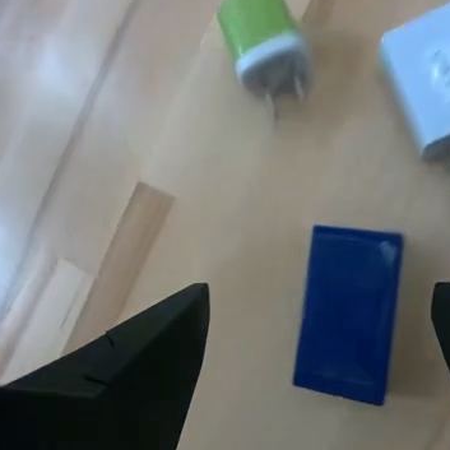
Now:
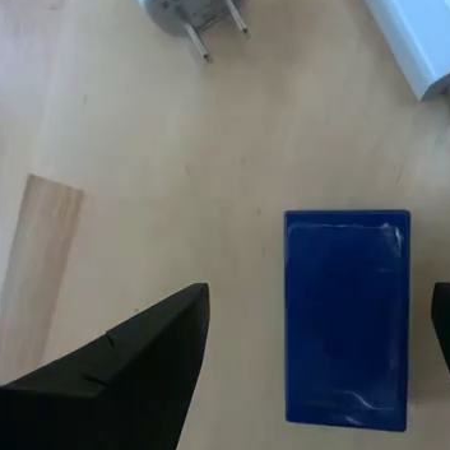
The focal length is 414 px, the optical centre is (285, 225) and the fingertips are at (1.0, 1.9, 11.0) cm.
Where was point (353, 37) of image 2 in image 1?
[381, 111]
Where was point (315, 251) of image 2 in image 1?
[331, 256]
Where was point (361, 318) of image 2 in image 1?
[358, 309]
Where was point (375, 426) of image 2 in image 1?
[359, 398]
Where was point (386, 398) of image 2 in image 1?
[370, 376]
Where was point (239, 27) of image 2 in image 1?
[300, 98]
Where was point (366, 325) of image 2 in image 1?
[361, 316]
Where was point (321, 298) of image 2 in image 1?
[331, 291]
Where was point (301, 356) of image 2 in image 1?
[310, 333]
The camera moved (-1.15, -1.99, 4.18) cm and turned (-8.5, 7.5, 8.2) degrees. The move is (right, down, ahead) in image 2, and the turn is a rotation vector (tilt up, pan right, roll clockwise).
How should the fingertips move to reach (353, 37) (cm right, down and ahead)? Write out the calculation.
Match in image 1: (381, 111)
Lens distortion: small
Without the rotation = (381, 111) rotated by (8.5, -7.5, -8.2) degrees = (307, 35)
Parallax in x = 307 - 353 = -46 px
Pixels from centre = 307 - 285 = 22 px
Depth = (focal length * move right - pixels from centre * move ahead) / parallax = (414 * (-1.15) - 22 * 4.18) / (-46) = (-476.1 - 91.96) / (-46) = -568.06 / (-46) = 12.3 cm
Right of the camera = (x - centre x) * depth / focal length = (353 - 285) * 12.3 / 414 = 2.0 cm
Down from the camera = (y - centre y) * depth / focal length = (37 - 225) * 12.3 / 414 = -5.6 cm
From the fingertips = (right, down, depth) - fingertips = (2.0, -5.6, 12.3) - (1.0, 1.9, 11.0) = (1.0, -7.5, 1.3) cm
Between the fingers? no
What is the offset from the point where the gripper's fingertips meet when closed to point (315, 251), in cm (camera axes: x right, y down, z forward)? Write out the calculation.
Match in image 1: (331, 256)
Lens distortion: small
Without the rotation = (331, 256) rotated by (8.5, -7.5, -8.2) degrees = (276, 192)
Parallax in y = 192 - 251 = -59 px
Pixels from centre = 192 - 225 = -33 px
Depth = (focal length * move down - pixels from centre * move ahead) / parallax = (414 * (-1.99) - (-33) * 4.18) / (-59) = (-823.86 - (-137.94)) / (-59) = -685.92 / (-59) = 11.6 cm
Right of the camera = (x - centre x) * depth / focal length = (315 - 285) * 11.6 / 414 = 0.8 cm
Down from the camera = (y - centre y) * depth / focal length = (251 - 225) * 11.6 / 414 = 0.7 cm
From the fingertips = (right, down, depth) - fingertips = (0.8, 0.7, 11.6) - (1.0, 1.9, 11.0) = (-0.2, -1.2, 0.6) cm
Between the fingers? maybe
